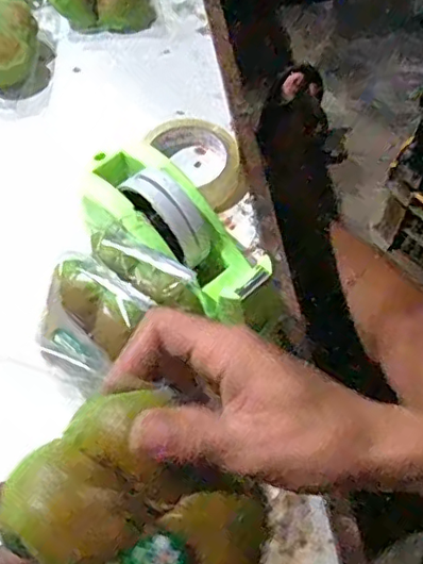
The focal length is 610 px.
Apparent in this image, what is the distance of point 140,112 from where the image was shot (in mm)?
655

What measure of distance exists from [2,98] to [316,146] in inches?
19.23

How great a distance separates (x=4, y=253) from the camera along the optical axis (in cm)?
53.3

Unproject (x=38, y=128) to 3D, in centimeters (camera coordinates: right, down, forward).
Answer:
(-17.7, -15.7, 62.6)

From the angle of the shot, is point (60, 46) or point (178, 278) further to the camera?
point (60, 46)

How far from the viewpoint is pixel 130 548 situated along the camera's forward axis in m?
0.251

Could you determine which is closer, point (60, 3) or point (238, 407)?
point (238, 407)

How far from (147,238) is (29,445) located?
0.581 feet

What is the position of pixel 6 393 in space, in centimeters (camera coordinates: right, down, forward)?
(-16.1, 8.7, 47.3)

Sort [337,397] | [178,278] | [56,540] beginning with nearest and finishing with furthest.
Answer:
1. [56,540]
2. [337,397]
3. [178,278]

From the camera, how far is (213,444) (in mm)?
256

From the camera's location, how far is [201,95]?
0.665 m

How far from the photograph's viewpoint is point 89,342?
16.03 inches

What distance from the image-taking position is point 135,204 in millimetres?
452

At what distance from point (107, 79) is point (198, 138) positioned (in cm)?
13.9

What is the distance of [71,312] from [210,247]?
0.112 metres

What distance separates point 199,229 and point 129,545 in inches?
9.87

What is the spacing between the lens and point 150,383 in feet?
0.926

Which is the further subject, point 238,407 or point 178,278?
point 178,278

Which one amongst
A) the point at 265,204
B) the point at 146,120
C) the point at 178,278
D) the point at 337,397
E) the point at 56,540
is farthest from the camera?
the point at 146,120

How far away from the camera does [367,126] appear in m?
1.088

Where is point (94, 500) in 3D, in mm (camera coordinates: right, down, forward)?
(-50, 93, 256)

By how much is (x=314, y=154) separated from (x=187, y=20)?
0.310 metres
